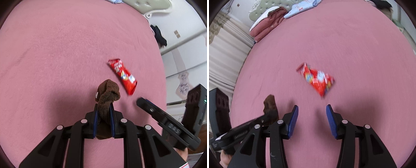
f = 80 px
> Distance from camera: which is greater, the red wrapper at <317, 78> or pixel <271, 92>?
pixel <271, 92>
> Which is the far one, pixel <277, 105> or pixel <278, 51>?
pixel <278, 51>
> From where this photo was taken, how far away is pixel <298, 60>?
25.6 cm
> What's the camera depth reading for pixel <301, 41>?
29.6 cm
